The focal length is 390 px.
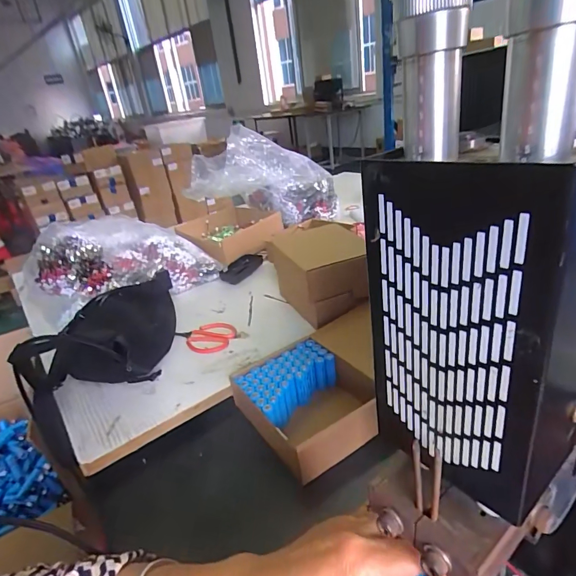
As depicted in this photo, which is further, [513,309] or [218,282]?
[218,282]

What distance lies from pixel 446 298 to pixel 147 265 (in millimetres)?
712

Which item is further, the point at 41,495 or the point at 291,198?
the point at 291,198

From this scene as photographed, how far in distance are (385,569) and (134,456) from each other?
36.5 cm

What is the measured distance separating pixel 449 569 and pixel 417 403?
0.223 feet

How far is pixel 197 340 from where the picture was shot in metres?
0.623

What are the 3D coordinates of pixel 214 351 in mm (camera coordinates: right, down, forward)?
(-111, 97, 598)

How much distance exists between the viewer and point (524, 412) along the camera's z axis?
0.408 feet

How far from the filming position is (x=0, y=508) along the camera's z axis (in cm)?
62.1

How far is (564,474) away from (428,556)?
12.3 cm

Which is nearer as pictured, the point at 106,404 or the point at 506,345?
the point at 506,345

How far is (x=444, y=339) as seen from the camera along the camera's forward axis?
0.449 ft

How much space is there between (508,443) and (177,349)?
1.774ft

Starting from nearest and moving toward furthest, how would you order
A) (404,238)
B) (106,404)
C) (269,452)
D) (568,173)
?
(568,173) → (404,238) → (269,452) → (106,404)

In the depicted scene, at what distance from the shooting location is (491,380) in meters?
0.128

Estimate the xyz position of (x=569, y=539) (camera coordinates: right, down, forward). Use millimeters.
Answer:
(226, 202, 317)

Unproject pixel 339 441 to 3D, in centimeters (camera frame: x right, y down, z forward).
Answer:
(5.5, 16.3, 42.1)

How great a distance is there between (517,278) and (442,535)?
12.0 centimetres

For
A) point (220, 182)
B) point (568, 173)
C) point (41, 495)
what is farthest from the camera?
point (220, 182)

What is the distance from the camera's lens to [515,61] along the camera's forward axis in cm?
9.9

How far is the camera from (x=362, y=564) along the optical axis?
7.85 inches

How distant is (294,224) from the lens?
96.5cm

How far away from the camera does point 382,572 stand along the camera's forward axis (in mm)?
197
